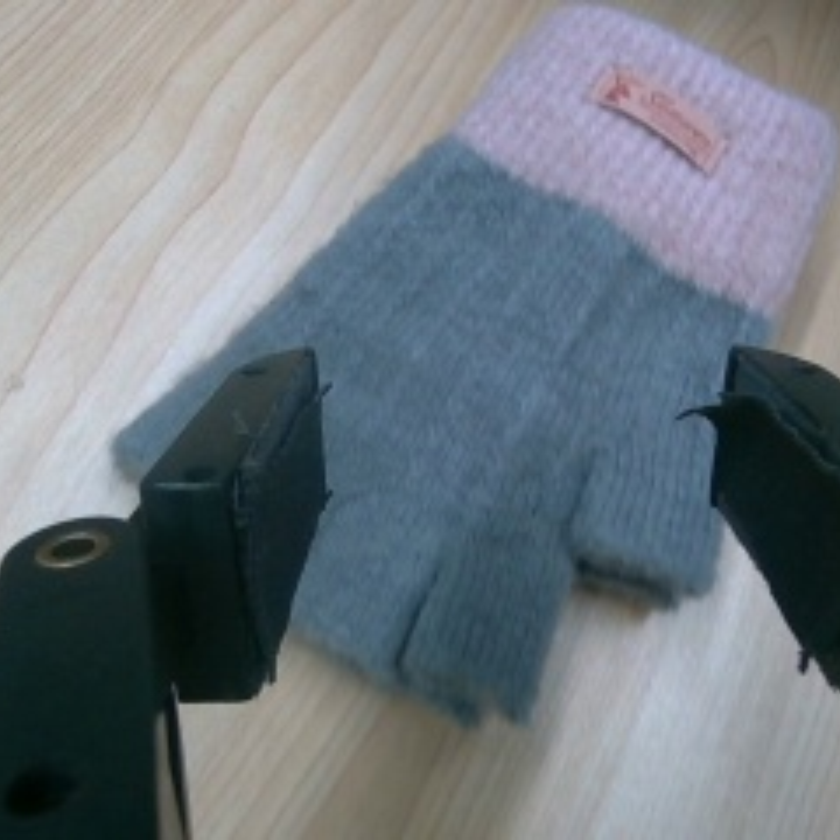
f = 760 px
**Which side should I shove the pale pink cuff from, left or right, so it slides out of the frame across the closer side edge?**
left

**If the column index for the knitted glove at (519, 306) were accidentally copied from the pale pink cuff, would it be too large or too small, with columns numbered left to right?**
too large

